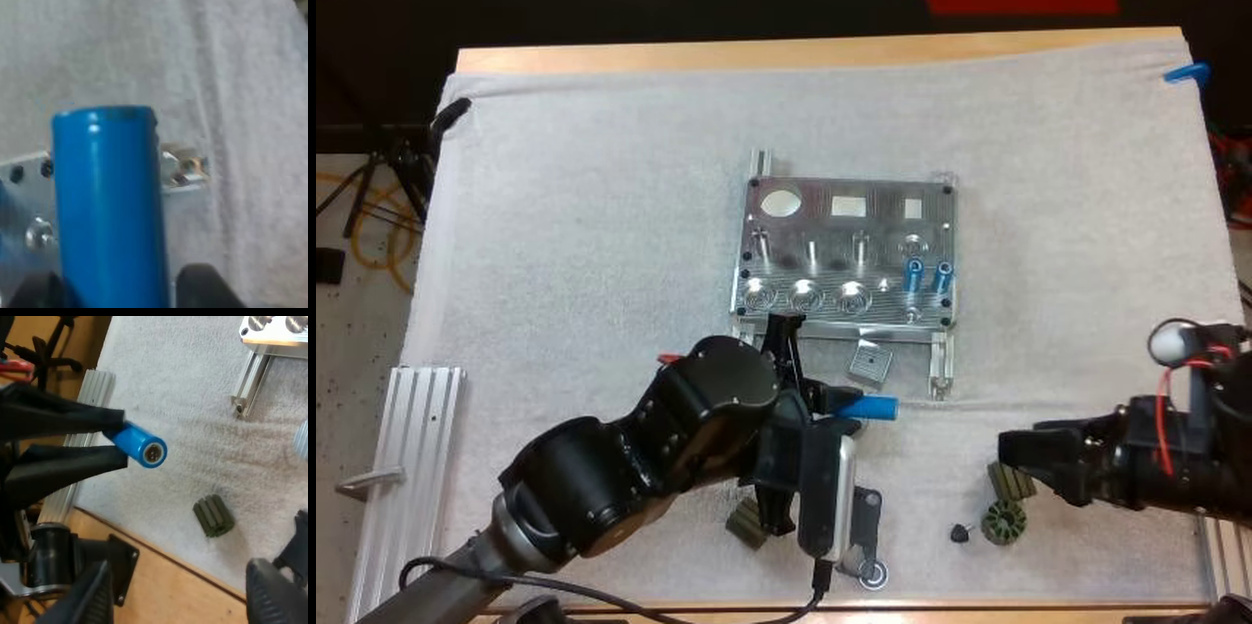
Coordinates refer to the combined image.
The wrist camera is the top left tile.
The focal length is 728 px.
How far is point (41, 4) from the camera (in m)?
0.518
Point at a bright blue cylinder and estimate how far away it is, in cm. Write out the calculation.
Position in the image: (104, 242)
Endpoints: (59, 245), (163, 237)
Size in the image = √((163 - 59)² + (245 - 237)²) = 104 px
Actual size ≈ 1.5 cm
Depth = focal length · actual size / size in the image = 728 · 1.5 / 104 = 10.5 cm
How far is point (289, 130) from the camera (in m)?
0.393
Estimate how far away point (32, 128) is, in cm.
49.2
